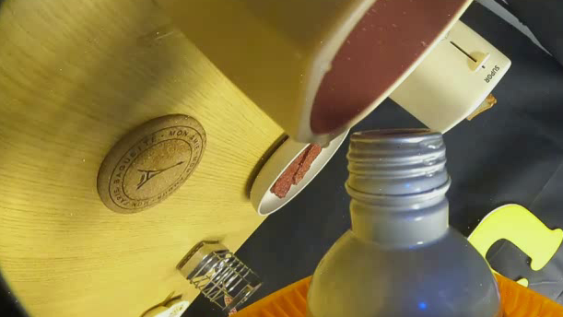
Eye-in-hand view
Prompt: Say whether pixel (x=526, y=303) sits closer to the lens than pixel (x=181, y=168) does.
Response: Yes.

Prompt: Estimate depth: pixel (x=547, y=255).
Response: Somewhere near 56.9 cm.

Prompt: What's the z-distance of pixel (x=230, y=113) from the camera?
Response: The depth is 25.0 cm.

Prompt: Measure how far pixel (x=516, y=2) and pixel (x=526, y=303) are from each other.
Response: Roughly 98.8 cm in a straight line.

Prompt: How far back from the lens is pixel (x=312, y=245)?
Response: 69.3 cm.

